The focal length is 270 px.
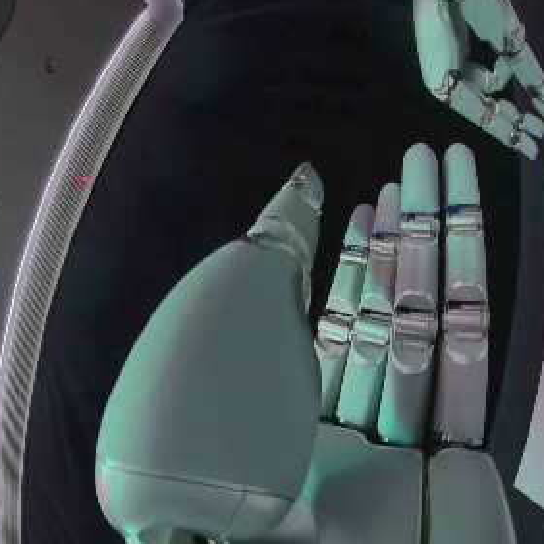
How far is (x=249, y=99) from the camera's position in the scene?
734 millimetres

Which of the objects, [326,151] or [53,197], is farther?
[53,197]

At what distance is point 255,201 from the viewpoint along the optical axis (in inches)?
25.88

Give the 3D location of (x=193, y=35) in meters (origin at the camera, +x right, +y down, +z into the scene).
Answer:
(-0.337, -0.796, 0.929)

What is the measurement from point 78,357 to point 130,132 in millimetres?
714

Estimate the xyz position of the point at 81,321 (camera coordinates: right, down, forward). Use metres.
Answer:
(-0.680, 0.140, 0.810)

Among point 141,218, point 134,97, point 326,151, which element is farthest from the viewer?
point 134,97

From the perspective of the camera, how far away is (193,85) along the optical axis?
0.844 meters

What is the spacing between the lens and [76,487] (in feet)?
2.186

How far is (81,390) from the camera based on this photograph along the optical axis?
742 millimetres

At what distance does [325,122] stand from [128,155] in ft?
2.422

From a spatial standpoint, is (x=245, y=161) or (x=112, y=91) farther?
(x=112, y=91)

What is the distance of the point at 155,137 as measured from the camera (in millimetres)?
856

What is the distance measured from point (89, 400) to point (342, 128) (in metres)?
1.003

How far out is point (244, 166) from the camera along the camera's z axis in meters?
0.690

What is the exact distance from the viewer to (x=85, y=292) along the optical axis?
831mm

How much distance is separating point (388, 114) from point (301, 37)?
373 mm

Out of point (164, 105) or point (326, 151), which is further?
point (164, 105)

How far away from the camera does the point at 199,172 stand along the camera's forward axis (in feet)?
2.432

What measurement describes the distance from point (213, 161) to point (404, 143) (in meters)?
0.513

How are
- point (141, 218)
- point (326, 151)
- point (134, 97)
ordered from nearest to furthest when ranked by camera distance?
point (326, 151) → point (141, 218) → point (134, 97)

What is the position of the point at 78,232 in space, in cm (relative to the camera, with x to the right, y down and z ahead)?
(-80.4, -13.0, 93.3)

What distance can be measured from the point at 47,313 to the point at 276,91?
3.830 feet
